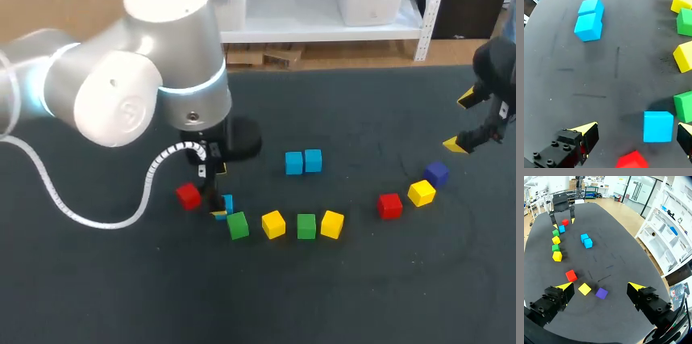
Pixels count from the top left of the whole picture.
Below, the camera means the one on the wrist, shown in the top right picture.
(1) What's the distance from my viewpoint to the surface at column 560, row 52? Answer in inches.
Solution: 7.1 in
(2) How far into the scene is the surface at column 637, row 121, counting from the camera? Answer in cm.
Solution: 12.9 cm
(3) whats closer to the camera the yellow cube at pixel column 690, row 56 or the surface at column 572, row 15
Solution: the yellow cube at pixel column 690, row 56
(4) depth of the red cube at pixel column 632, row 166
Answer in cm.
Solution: 9.9 cm
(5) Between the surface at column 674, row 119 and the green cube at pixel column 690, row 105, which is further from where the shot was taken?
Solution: the surface at column 674, row 119
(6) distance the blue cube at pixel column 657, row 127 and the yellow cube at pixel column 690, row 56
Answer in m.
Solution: 0.083 m
